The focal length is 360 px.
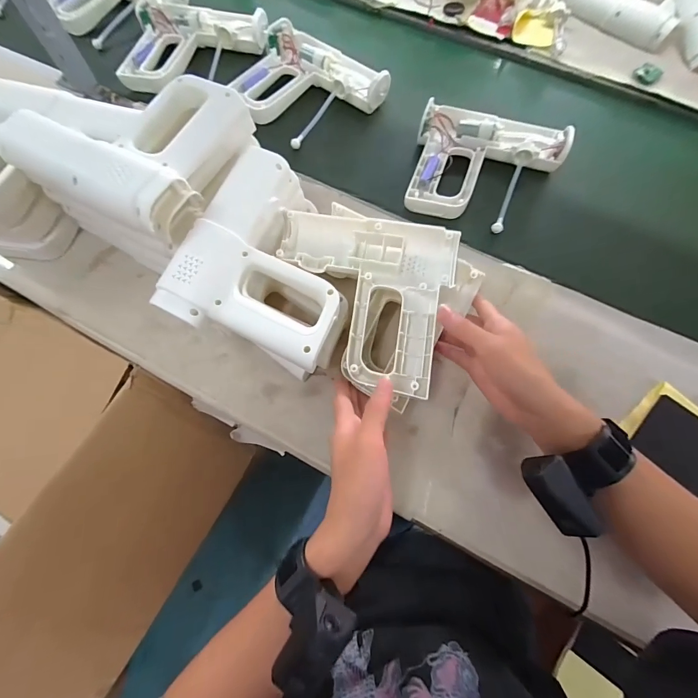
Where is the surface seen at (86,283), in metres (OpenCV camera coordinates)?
(-0.343, -0.085, 0.467)

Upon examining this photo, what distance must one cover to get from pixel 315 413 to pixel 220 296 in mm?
168

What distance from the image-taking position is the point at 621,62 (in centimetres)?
60.1

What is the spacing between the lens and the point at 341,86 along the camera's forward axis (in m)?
0.561

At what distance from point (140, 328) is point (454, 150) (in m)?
0.501

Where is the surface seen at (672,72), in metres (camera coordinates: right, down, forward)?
(0.557, -0.477, 0.617)

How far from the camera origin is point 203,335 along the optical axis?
0.454 m

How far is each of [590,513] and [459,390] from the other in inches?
7.00

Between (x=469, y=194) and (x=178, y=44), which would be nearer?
(x=469, y=194)

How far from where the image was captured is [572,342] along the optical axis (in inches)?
17.47

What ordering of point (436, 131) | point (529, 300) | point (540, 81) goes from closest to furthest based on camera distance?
point (529, 300)
point (436, 131)
point (540, 81)

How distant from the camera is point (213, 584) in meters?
1.033

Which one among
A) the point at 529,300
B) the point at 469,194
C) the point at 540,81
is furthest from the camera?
the point at 540,81

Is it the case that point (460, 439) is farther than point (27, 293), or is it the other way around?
point (27, 293)

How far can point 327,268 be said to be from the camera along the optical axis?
1.296ft

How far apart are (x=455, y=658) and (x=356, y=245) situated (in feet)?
1.455

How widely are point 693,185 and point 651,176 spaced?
7.3cm

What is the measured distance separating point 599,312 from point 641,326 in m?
0.051

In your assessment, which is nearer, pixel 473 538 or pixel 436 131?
pixel 473 538

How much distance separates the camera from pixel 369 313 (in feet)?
1.397

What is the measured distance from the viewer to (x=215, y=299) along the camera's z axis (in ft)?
1.164

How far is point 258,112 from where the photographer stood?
54.9 centimetres

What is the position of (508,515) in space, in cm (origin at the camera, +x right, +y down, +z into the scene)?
(16.8, 17.6, 37.8)
